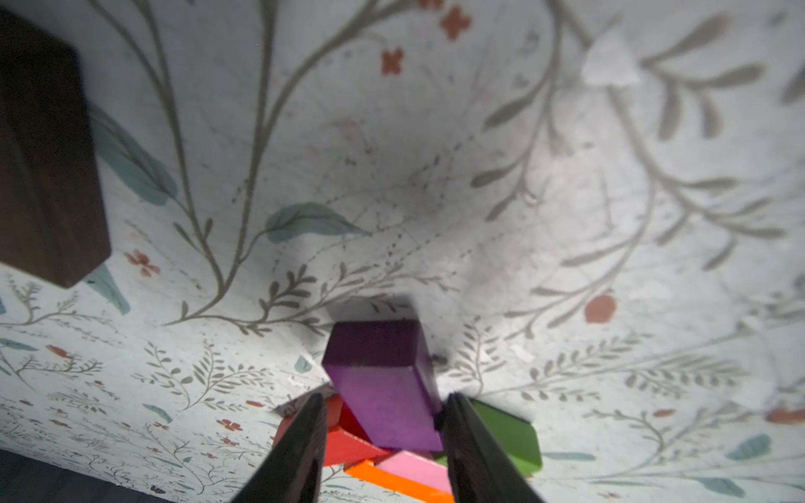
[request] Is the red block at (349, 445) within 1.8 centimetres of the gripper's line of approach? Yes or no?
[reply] no
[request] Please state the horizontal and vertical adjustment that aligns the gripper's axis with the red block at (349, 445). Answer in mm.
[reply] left by 18 millimetres, down by 34 millimetres
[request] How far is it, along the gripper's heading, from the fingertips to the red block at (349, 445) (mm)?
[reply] 8 millimetres
